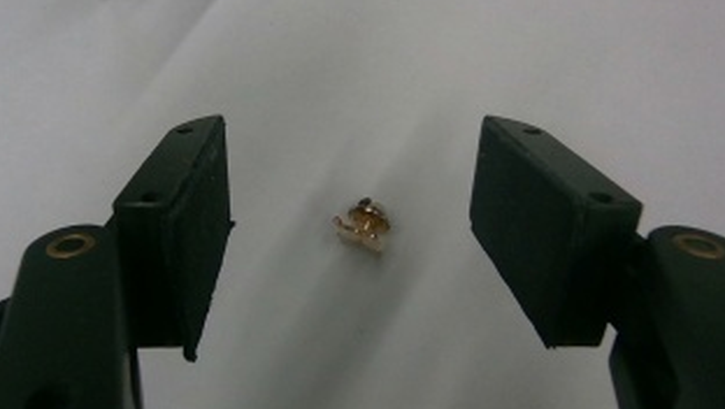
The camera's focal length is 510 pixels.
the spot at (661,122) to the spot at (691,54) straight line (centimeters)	2.1
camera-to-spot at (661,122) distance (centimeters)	13.9
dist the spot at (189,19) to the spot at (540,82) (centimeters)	10.0
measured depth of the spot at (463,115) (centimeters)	13.8
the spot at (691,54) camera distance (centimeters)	14.2
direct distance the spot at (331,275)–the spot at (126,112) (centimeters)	7.3
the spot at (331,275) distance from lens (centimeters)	13.2
